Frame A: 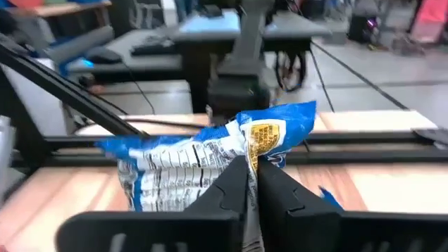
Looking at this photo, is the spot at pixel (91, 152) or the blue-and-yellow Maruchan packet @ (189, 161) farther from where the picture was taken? The spot at pixel (91, 152)
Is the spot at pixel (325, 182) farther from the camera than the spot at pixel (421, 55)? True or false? False
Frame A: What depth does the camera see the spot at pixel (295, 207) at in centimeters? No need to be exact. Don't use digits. Six centimetres
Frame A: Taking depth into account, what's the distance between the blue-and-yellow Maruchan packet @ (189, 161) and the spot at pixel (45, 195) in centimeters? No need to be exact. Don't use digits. Forty-one centimetres
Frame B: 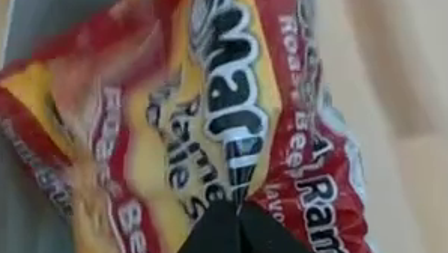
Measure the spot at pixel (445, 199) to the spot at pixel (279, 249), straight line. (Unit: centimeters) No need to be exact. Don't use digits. Twenty-six centimetres
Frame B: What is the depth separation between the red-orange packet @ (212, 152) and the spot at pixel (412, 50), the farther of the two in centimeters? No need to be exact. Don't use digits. Twenty-three centimetres
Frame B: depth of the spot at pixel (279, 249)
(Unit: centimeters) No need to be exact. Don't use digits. Eight centimetres
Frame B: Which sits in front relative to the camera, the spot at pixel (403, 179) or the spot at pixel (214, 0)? The spot at pixel (214, 0)
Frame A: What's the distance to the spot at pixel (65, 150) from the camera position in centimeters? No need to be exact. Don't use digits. Forty-seven centimetres
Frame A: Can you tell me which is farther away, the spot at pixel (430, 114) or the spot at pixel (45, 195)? The spot at pixel (430, 114)
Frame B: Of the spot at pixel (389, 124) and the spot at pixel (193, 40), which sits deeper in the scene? The spot at pixel (389, 124)
